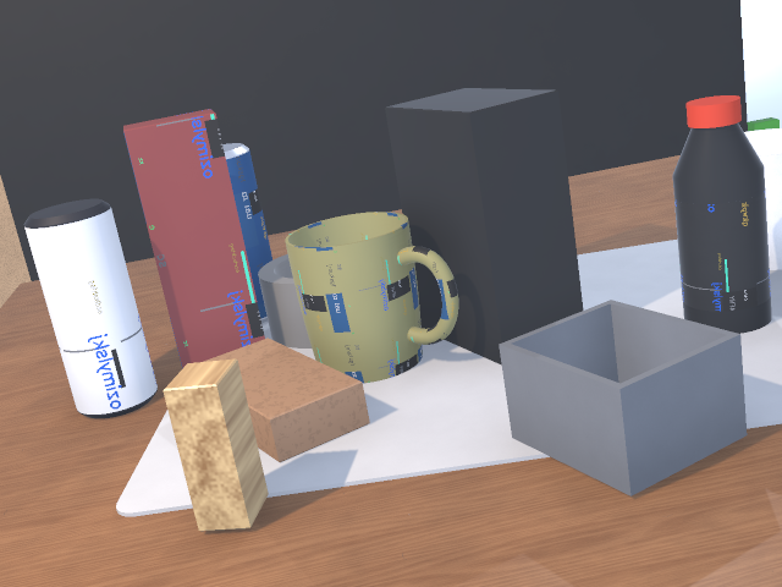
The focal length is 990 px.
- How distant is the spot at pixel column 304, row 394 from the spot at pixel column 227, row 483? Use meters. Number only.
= 0.093
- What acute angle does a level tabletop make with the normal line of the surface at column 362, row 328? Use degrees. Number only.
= 4
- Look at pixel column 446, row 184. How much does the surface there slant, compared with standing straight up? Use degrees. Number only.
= 0
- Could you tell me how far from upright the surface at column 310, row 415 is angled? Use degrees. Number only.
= 0
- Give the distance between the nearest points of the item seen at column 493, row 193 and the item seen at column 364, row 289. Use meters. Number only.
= 0.013
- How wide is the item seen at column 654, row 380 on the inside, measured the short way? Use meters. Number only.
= 0.067
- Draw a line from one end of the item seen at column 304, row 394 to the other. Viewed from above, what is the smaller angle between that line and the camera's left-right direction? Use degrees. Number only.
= 57
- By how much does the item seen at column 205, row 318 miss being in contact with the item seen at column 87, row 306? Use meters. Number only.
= 0.020
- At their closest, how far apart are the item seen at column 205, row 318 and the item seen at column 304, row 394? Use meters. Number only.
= 0.038
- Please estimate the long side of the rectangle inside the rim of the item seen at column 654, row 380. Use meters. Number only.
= 0.078
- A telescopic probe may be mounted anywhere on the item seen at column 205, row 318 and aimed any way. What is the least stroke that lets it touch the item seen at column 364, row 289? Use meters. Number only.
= 0.045
